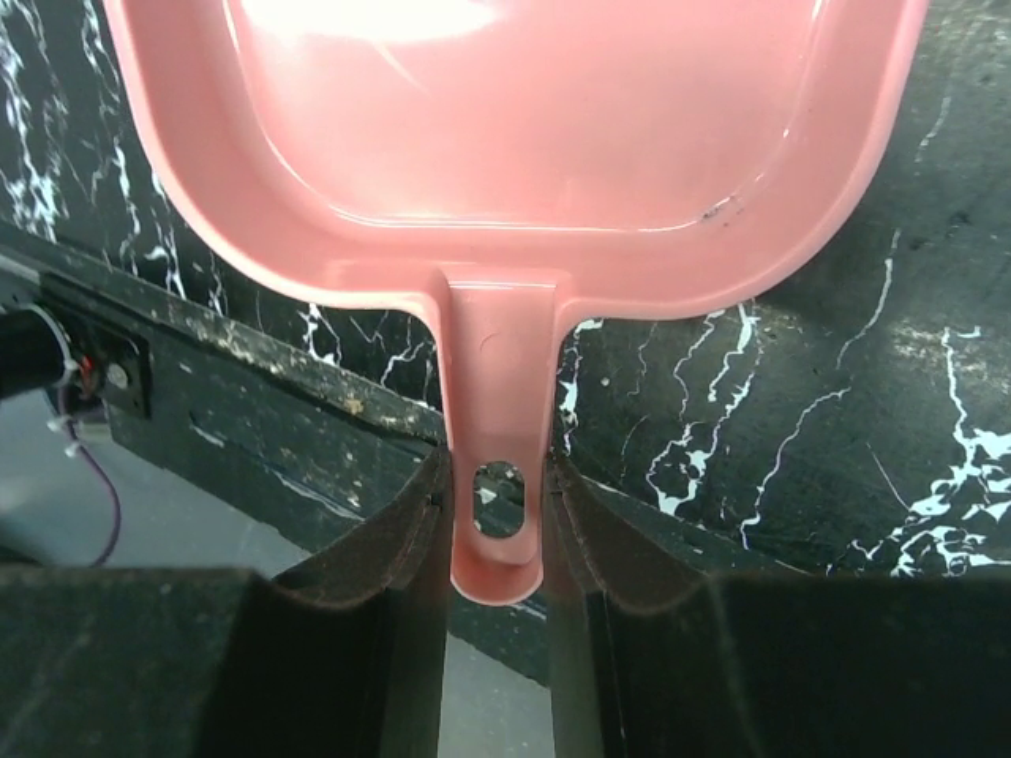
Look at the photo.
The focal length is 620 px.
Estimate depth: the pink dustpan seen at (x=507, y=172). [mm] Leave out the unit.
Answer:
143
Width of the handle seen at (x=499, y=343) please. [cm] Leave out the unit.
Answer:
2.3
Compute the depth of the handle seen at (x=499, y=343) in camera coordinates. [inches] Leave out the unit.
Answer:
5.4
